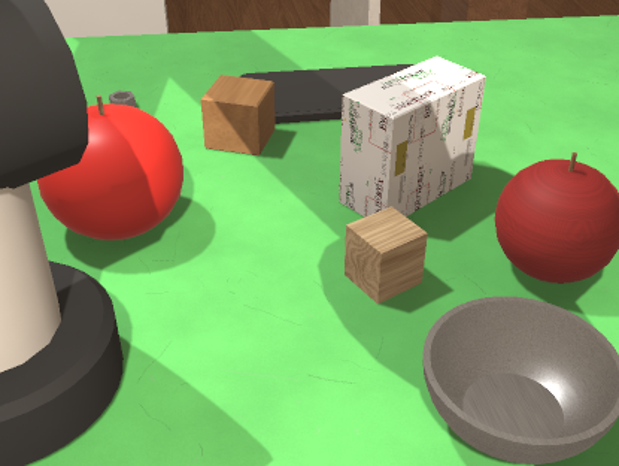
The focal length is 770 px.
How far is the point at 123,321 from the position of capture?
0.38m

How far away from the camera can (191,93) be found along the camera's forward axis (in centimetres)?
58.3

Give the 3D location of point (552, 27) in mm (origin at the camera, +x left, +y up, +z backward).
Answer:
(-229, 194, -707)

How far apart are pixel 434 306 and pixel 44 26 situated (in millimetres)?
225

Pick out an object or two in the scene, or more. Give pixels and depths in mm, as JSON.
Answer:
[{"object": "block", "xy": [239, 115], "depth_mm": 495}, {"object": "bowl", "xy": [524, 378], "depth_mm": 343}, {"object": "box", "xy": [409, 136], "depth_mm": 418}]

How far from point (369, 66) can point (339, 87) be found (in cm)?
4.6

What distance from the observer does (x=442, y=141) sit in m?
0.44

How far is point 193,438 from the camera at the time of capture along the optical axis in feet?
1.06

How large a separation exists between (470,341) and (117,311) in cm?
17.3

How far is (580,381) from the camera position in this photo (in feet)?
1.08

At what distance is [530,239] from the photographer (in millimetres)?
374

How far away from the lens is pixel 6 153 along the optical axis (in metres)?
0.26

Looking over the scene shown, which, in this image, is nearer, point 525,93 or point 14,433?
point 14,433

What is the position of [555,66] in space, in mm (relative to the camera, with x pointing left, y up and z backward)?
(-208, 141, -635)

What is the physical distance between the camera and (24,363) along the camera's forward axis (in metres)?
0.31

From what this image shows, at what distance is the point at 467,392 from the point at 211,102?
256 mm
